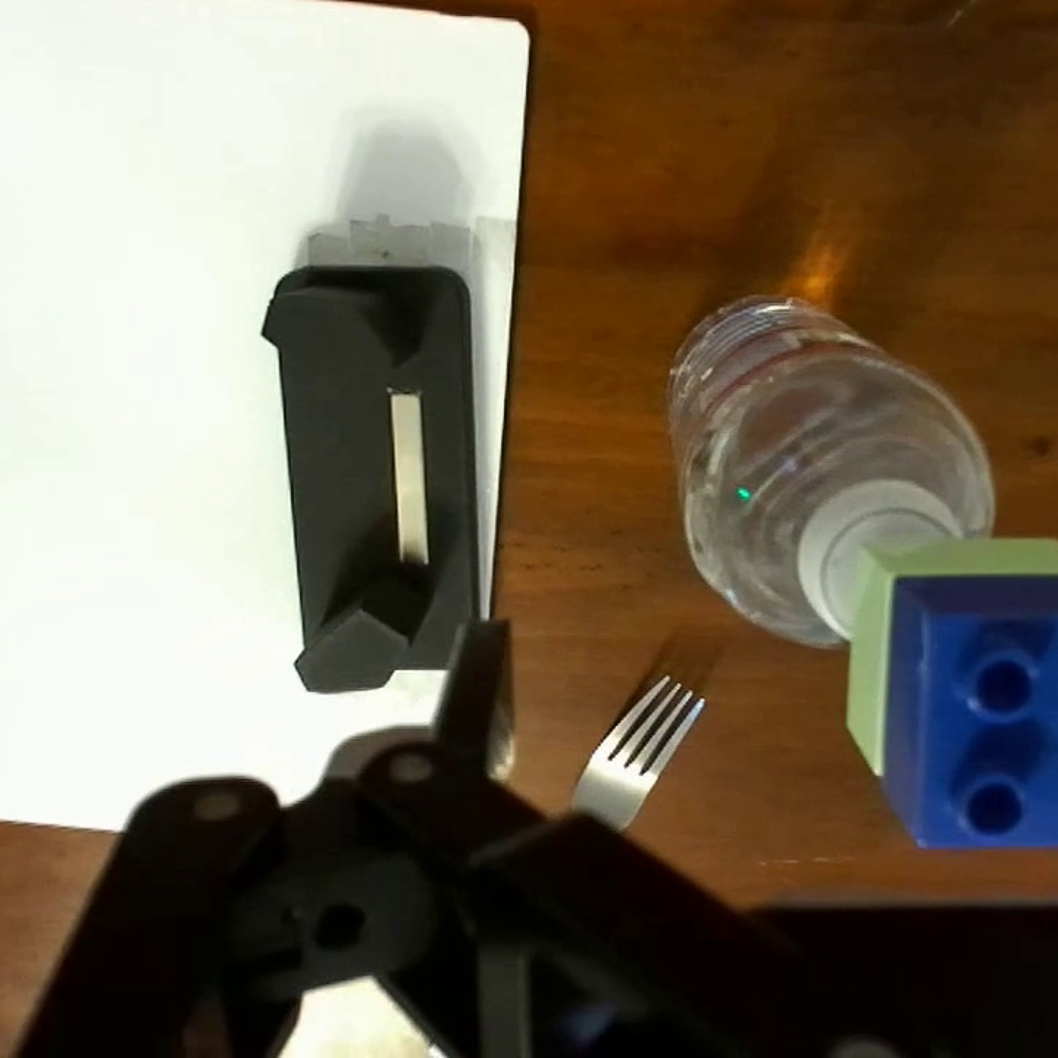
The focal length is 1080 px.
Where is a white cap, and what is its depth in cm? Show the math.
Pixel: (882, 512)
Edges: (805, 597), (924, 488)
Size in the image = √((924 − 805)² + (597 − 488)²) = 161 px
Real size ≈ 2.7 cm
Distance = focal length × real size ÷ size in the image = 1080 × 2.7 ÷ 161 = 18.1 cm
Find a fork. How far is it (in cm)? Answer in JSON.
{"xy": [639, 744], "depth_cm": 41.0}
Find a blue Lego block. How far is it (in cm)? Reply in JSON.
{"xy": [1032, 681], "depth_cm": 12.8}
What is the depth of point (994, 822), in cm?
13.3
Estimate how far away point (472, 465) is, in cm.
36.9
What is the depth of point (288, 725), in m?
0.408
